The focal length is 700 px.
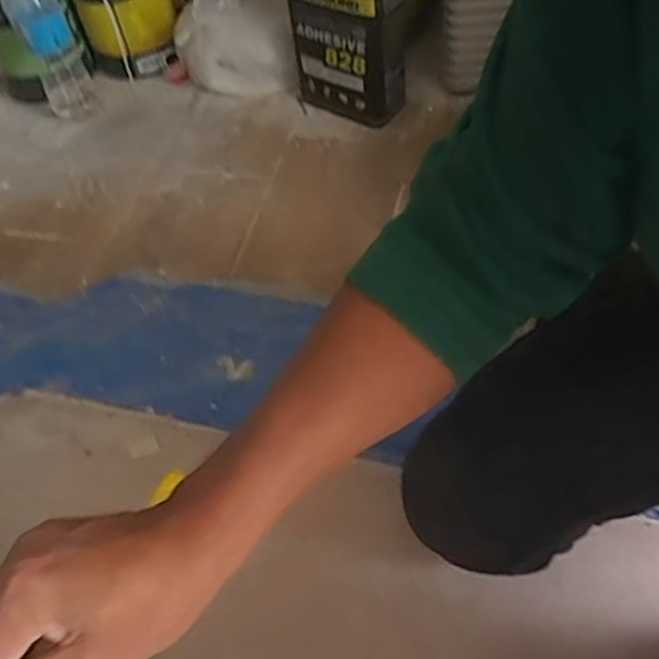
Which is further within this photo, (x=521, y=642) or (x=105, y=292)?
(x=105, y=292)

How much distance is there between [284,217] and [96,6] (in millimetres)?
491

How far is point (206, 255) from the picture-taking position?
970 mm

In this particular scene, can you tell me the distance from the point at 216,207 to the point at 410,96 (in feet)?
1.208

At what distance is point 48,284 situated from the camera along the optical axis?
982 millimetres

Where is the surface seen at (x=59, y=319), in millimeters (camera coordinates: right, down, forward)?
(-352, -11, 937)

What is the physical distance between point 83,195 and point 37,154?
147 millimetres

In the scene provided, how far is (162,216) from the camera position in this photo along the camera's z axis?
1039 millimetres

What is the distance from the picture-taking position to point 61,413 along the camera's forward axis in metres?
0.830

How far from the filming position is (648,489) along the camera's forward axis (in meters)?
0.513

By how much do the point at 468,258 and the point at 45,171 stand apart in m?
0.964

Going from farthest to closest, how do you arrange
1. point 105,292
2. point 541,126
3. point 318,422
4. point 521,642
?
1. point 105,292
2. point 521,642
3. point 318,422
4. point 541,126

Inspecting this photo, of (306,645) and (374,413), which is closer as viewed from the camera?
(374,413)

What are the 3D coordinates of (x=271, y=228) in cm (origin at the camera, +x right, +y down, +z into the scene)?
(-8.1, -14.1, 99.6)

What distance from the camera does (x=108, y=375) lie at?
2.892 feet

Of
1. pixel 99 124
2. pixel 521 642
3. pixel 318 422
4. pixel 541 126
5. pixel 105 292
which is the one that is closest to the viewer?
pixel 541 126

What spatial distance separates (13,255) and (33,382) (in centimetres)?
24.7

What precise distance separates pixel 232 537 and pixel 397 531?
42.3cm

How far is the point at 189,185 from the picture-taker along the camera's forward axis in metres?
1.086

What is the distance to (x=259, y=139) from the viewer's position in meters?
1.144

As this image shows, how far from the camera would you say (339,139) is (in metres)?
1.120

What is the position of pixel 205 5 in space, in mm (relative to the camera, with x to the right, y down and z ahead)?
(-199, -520, 1163)

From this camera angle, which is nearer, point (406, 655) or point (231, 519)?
point (231, 519)
